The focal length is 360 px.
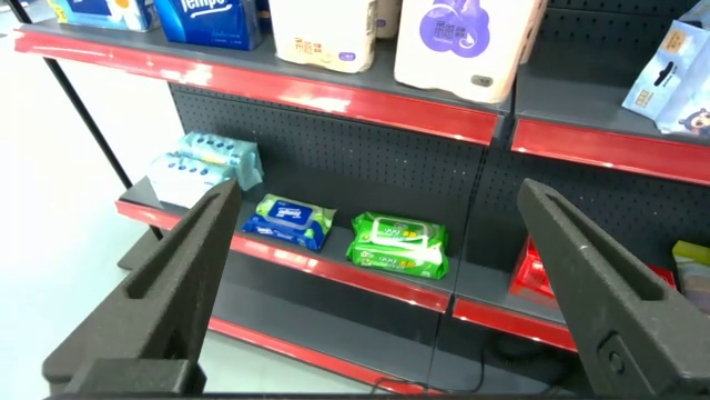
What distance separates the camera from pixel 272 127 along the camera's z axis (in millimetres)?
890

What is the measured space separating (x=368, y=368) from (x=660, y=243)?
0.709 meters

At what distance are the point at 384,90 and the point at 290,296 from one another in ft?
2.391

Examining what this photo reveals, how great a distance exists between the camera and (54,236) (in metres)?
1.280

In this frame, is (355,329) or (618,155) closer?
(618,155)

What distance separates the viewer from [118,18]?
0.600 m

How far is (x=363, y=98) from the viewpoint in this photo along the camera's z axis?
0.475 m

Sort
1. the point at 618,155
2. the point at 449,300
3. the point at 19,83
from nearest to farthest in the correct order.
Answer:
the point at 618,155, the point at 449,300, the point at 19,83

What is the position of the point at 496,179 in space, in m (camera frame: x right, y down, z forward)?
(0.317, -0.057, 0.783)

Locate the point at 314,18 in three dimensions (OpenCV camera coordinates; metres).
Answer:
(-0.048, -0.246, 0.472)

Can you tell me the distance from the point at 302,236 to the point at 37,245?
1.122 meters

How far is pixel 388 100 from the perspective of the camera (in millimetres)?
467

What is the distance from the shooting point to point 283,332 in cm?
95.3

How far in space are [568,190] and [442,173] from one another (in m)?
0.261

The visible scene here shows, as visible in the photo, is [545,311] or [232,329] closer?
[545,311]

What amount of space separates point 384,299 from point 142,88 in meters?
1.689

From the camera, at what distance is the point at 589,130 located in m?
0.416

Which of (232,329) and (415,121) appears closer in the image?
(415,121)

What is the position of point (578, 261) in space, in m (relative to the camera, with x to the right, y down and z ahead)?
(0.061, 0.015, 0.096)

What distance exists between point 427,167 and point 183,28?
0.541 m

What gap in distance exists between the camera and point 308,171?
36.31 inches

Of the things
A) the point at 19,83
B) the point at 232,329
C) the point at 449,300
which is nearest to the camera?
the point at 449,300

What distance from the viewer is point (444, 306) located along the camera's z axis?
696mm
